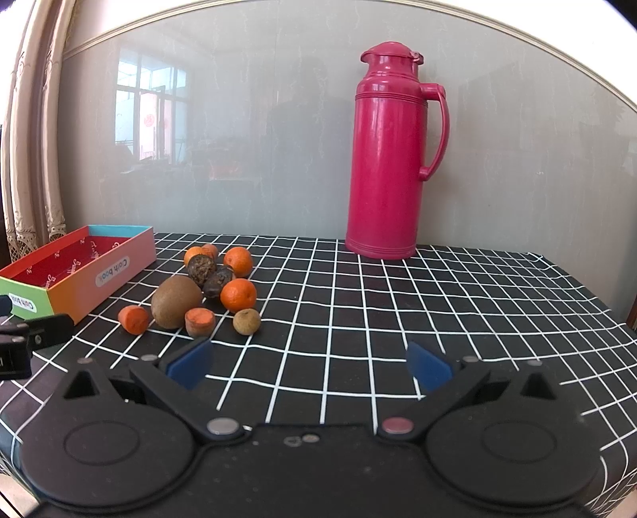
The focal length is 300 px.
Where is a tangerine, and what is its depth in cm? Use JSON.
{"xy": [239, 292], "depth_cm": 31.0}
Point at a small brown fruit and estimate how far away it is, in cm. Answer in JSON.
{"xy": [246, 322], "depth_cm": 28.0}
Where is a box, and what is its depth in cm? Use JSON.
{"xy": [63, 285], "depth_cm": 24.1}
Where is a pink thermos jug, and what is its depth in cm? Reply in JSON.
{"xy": [390, 171], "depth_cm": 45.2}
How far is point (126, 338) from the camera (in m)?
0.263
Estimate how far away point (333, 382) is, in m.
0.235
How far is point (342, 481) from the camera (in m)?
0.042
